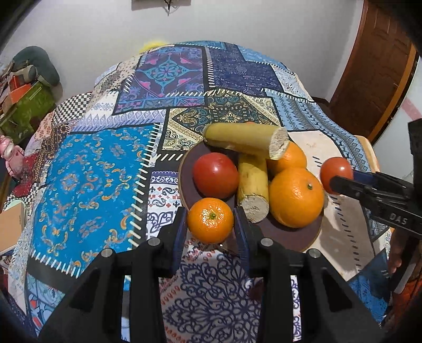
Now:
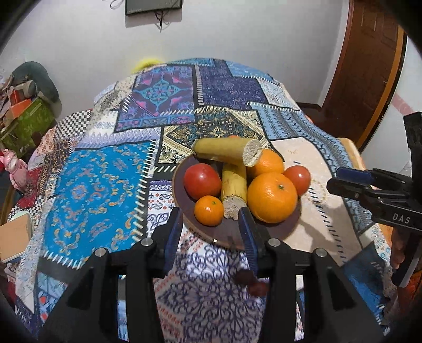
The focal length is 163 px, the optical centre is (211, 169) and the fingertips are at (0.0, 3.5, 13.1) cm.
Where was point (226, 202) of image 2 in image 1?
[246, 202]
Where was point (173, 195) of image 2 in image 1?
[179, 189]
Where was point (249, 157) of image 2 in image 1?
[276, 149]
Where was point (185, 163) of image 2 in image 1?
[194, 151]
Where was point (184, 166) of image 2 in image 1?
[192, 155]
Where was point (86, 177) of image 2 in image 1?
[78, 165]
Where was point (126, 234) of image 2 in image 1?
[120, 236]
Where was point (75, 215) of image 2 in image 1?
[64, 210]
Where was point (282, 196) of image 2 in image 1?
[310, 197]
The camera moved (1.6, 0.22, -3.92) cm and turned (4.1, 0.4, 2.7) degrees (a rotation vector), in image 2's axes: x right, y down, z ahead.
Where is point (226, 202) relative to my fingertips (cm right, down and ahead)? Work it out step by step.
Match in image 1: (246, 202)
Lens distortion: small
Without the rotation = (246, 202) rotated by (-4.1, -0.4, -2.7) degrees = (247, 213)
Shift in x = 247 - 226 = 21 px
Pixels from centre = 247 - 211 = 36 px
Depth = (focal length × move right - pixels from centre × move ahead) / shift = (163 × 1.6 - 36 × (-3.92)) / 21 = (260.8 - (-141.12)) / 21 = 401.92 / 21 = 19.1 cm
Right of the camera = (x - centre x) × depth / focal length = (226 - 211) × 19.1 / 163 = 1.8 cm
Down from the camera = (y - centre y) × depth / focal length = (202 - 169) × 19.1 / 163 = 3.9 cm
Offset = (right, down, depth) - fingertips = (1.8, 3.9, 19.1) - (0.0, 3.5, 13.1) = (1.8, 0.4, 6.0) cm
Between the fingers? no
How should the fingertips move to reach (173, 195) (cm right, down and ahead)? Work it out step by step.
Match in image 1: (179, 189)
Lens distortion: small
Without the rotation = (179, 189) rotated by (-4.1, -0.4, -2.7) degrees = (179, 203)
Shift in y = 203 - 195 = 8 px, too small to triangulate
Depth ≈ 19.7 cm
Right of the camera ≈ -4.8 cm
Down from the camera ≈ 3.1 cm
Offset = (right, down, depth) - fingertips = (-4.8, 3.1, 19.7) - (0.0, 3.5, 13.1) = (-4.8, -0.4, 6.6) cm
Between the fingers? no
